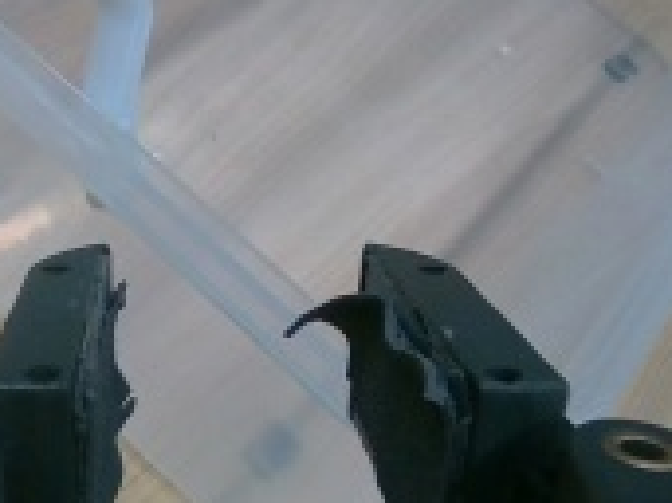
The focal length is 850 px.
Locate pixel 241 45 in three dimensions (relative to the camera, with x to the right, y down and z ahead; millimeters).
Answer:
(-36, -76, 320)

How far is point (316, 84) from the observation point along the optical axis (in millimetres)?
324

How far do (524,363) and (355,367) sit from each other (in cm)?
3.2

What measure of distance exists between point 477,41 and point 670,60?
0.322 ft

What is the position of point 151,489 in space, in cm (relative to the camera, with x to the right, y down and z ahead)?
(-4.9, 6.3, 21.8)

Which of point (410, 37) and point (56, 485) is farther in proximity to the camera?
point (410, 37)

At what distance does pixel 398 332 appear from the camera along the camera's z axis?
10.1 cm

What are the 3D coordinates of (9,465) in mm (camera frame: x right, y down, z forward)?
(-31, 20, 75)

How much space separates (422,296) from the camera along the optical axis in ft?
0.334

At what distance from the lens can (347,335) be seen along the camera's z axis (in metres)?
0.117

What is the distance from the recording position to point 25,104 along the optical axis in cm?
15.0

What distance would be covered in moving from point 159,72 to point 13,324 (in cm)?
22.4

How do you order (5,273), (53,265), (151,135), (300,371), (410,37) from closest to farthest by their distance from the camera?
(53,265) < (300,371) < (5,273) < (151,135) < (410,37)

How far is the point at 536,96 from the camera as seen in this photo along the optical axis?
0.368 metres

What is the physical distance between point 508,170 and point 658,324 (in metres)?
0.158

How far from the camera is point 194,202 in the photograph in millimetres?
145

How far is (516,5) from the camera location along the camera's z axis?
398 millimetres

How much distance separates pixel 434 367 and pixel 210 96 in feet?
0.743

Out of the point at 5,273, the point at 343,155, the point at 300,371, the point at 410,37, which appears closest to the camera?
the point at 300,371

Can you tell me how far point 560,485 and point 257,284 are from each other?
75 mm

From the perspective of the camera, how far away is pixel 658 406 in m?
0.305

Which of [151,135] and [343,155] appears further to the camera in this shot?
[343,155]
